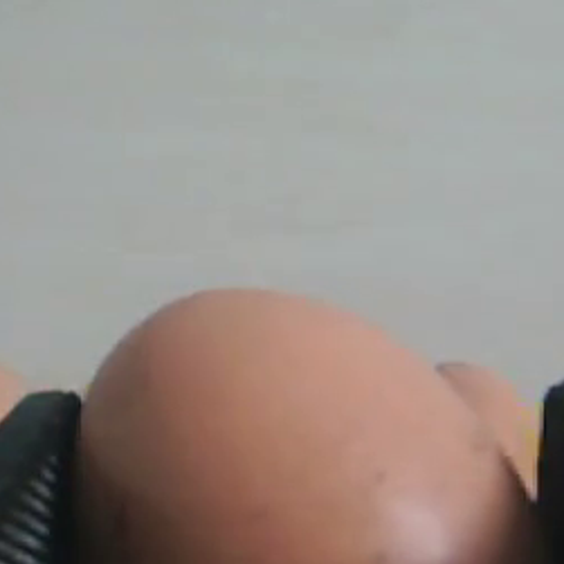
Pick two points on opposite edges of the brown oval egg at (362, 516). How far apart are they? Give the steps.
True size ≈ 4.0 cm
Edges: (79, 516), (531, 516)
Size in pixels = 531 - 79 = 452 px
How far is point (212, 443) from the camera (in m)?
0.093
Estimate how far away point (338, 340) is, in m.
0.101
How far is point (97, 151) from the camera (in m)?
0.365
